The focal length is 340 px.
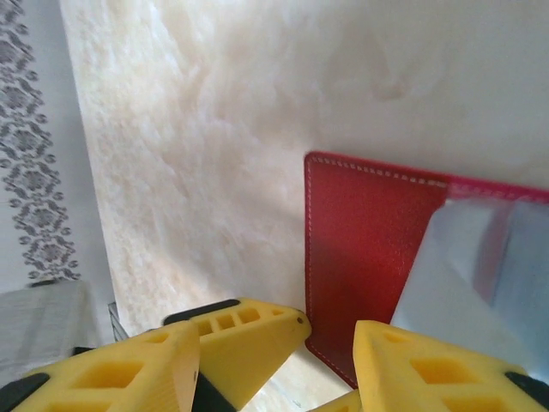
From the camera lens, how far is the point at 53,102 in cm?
49.8

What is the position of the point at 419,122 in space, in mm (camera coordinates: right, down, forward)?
(47, -28, 109)

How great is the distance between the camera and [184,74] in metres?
0.220

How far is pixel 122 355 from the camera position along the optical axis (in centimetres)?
7.1

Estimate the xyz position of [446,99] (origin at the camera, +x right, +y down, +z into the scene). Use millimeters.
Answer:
(52, -33, 101)

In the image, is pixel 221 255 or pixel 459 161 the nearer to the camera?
pixel 459 161

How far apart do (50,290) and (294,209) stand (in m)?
0.103

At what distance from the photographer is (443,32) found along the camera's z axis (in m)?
0.097

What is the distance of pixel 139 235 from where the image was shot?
1.226 ft

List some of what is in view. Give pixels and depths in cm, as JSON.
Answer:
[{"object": "card holder", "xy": [369, 249], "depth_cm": 13.1}]

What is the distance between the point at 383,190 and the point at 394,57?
45 mm

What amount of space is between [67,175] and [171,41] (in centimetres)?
40.5

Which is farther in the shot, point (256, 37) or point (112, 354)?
point (256, 37)

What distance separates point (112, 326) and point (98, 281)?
9.6 cm

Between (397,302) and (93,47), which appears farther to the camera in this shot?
(93,47)

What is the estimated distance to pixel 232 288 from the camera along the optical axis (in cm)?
23.3

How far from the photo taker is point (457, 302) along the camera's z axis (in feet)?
0.338

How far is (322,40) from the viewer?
0.130 meters
